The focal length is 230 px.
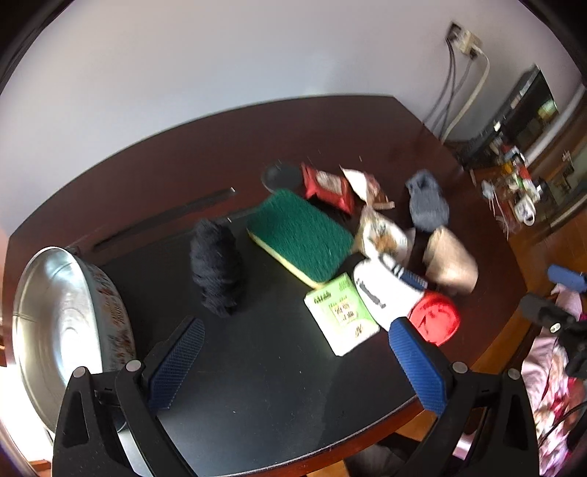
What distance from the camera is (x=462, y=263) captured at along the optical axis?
0.21 metres

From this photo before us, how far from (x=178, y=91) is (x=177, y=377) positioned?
0.41 m

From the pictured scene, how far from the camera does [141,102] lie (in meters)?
0.25

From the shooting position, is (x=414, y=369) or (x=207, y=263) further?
(x=207, y=263)

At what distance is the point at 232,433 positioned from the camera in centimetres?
18.7

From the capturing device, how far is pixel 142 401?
46mm

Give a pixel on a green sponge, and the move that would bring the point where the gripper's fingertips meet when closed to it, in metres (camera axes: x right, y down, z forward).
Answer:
(299, 235), offset (0.006, -0.051, 0.115)

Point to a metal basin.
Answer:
(55, 323)

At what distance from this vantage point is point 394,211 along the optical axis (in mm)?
324

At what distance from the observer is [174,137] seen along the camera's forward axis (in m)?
0.35

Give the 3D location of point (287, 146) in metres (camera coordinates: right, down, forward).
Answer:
(-0.011, -0.176, 0.358)

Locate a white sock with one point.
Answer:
(381, 289)

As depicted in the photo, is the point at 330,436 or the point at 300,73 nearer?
the point at 330,436

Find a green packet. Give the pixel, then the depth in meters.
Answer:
[341, 312], 0.221 meters

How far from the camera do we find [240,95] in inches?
13.78

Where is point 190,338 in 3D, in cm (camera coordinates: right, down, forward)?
(-4.9, 4.1, 9.2)

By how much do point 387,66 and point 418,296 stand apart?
1.848 feet

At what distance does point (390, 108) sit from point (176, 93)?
19.77 inches

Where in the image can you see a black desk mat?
(256, 367)

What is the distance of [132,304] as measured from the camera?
23.3 centimetres

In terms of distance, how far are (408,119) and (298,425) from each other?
25.97 inches

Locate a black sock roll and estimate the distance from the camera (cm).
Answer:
(217, 267), 20.1 cm

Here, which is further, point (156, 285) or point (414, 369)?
point (156, 285)
